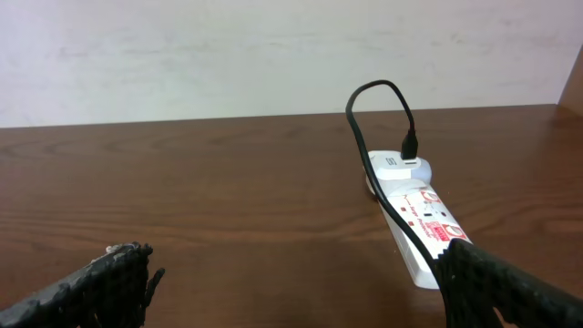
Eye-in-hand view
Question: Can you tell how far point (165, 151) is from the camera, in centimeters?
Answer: 51.1 cm.

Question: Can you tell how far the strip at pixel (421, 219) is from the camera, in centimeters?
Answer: 30.7 cm.

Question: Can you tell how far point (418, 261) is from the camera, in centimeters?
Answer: 26.6 cm.

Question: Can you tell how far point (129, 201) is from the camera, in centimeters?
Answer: 39.6 cm.

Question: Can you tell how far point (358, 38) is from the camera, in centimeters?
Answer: 53.8 cm.

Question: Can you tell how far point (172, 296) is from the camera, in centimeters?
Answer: 27.2 cm.

